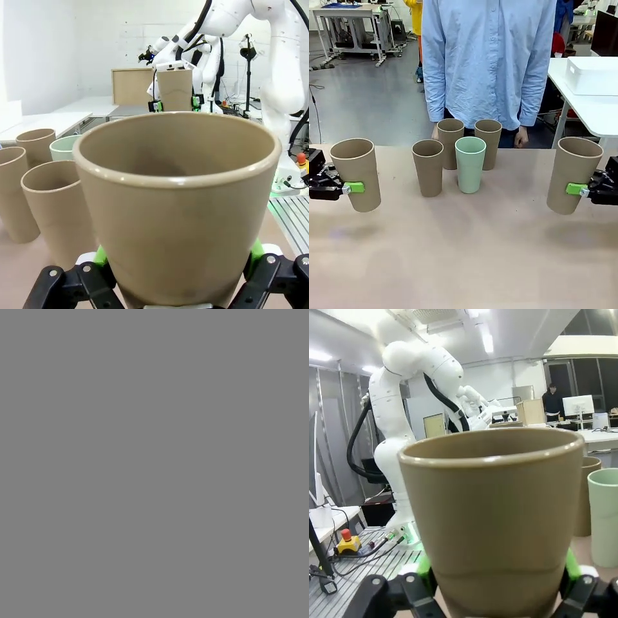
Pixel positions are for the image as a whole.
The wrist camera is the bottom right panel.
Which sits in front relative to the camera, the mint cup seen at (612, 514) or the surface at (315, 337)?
the mint cup seen at (612, 514)
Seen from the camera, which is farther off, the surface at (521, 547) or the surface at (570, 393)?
the surface at (570, 393)
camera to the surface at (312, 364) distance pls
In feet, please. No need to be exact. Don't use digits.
ten feet
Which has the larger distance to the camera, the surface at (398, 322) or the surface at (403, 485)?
the surface at (398, 322)
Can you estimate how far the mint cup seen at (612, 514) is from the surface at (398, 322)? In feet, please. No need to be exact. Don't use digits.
eleven feet
